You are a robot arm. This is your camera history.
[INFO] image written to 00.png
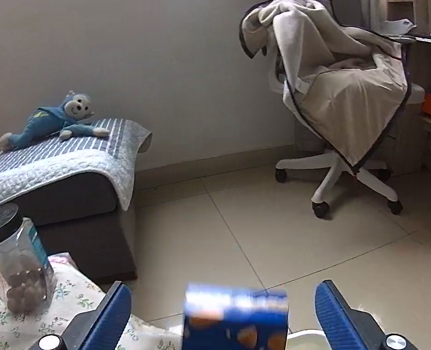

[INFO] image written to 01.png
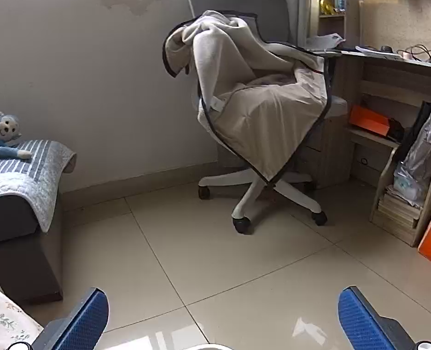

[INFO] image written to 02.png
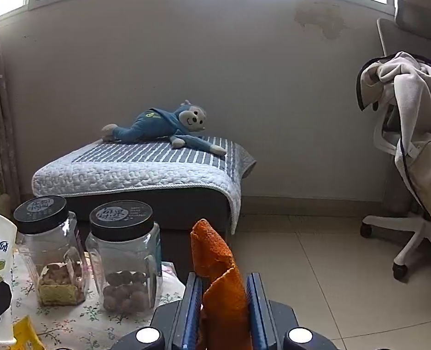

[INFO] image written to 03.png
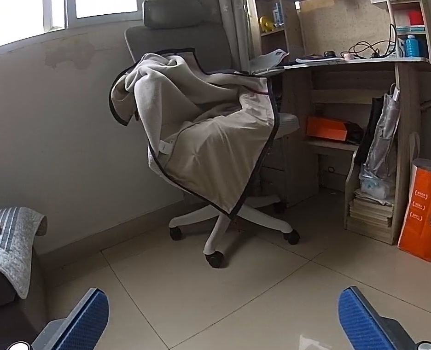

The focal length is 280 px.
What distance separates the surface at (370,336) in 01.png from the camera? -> The surface at (370,336) in 01.png sits about 7.3 cm away.
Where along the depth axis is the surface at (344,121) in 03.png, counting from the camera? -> Roughly 125.8 cm from the viewpoint.
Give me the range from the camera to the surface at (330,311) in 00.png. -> 9.2 cm.
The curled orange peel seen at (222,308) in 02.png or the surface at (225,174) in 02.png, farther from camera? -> The surface at (225,174) in 02.png lies farther out.
